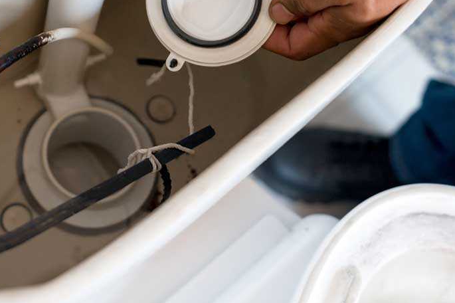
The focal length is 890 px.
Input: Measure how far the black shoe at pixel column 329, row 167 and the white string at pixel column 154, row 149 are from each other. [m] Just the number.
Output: 0.326
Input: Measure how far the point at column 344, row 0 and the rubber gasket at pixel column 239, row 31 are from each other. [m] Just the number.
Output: 0.074
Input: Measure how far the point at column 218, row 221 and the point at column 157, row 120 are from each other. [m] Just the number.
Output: 0.104
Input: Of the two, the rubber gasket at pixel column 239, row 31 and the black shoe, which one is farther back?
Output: black shoe
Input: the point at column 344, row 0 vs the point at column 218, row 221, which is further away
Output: point at column 218, row 221
